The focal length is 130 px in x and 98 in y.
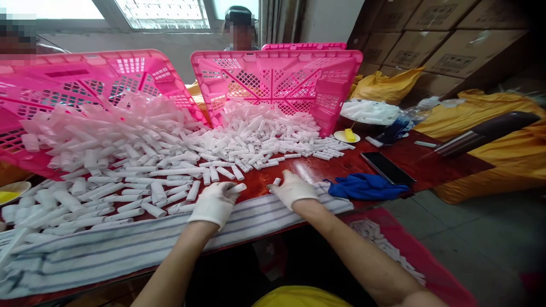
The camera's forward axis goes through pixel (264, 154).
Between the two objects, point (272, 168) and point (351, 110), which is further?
point (351, 110)

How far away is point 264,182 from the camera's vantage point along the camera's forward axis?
412 millimetres

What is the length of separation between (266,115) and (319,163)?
13.47 inches

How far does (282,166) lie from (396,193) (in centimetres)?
32.9

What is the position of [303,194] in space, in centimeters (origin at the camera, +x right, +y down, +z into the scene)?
(8.4, 11.5, 28.9)

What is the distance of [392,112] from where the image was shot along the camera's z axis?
0.571 m

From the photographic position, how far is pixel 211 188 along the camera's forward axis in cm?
29.9

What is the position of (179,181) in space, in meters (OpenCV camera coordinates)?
(-0.251, 0.107, 0.397)

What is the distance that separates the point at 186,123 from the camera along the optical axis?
0.540 meters

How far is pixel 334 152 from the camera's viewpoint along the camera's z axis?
1.641 ft

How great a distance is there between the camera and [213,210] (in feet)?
0.827

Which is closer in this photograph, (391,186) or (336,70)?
(391,186)

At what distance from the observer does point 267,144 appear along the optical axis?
497 millimetres

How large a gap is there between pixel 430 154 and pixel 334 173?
0.445 metres

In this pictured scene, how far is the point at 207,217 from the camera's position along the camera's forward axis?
24.1 cm

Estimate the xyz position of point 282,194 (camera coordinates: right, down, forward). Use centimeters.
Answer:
(4.3, 12.5, 31.0)

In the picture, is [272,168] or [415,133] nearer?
[272,168]

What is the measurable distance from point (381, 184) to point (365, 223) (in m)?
0.788

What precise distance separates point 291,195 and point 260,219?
0.116 metres

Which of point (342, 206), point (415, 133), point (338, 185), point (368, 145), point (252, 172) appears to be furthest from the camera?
point (415, 133)

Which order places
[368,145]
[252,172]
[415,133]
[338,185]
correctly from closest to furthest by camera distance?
[338,185] < [252,172] < [368,145] < [415,133]

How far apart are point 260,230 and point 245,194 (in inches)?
4.84

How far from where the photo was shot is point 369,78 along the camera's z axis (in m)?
1.270
